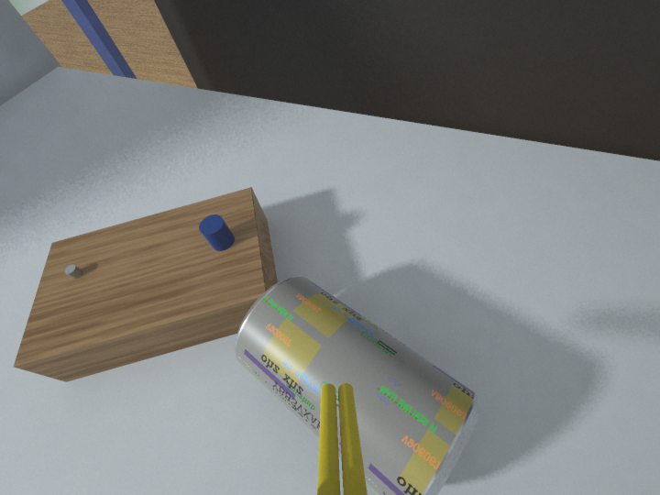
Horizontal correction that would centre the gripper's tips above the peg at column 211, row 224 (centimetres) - 14.6 cm
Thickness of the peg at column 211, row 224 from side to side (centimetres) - 1.7 cm
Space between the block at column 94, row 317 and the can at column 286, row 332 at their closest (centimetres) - 0.9 cm
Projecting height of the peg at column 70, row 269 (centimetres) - 0.8 cm
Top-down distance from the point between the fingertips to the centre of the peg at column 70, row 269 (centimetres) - 22.0 cm
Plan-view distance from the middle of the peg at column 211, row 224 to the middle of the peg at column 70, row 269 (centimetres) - 11.0 cm
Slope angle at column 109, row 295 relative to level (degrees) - 0 degrees
